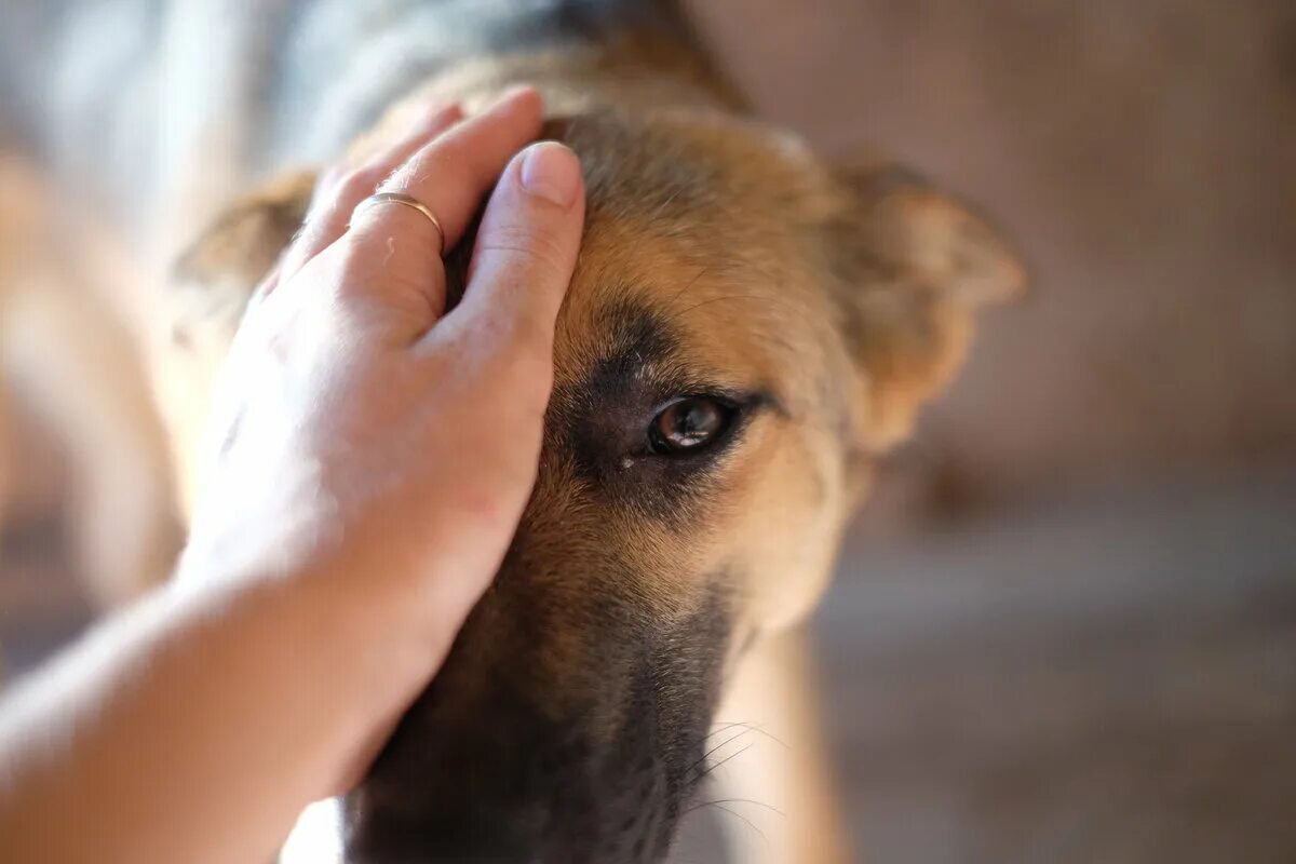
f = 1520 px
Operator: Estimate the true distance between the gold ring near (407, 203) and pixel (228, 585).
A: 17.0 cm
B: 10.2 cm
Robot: B
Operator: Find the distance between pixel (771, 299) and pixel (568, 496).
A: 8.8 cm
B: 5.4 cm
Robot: A
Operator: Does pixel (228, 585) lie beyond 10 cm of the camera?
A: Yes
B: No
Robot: A
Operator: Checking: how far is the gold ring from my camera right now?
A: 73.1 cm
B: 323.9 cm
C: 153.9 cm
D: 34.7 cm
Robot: D
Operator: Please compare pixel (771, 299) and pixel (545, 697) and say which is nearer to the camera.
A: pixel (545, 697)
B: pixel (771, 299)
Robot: A
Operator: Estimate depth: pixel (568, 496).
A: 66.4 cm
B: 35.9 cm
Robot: B
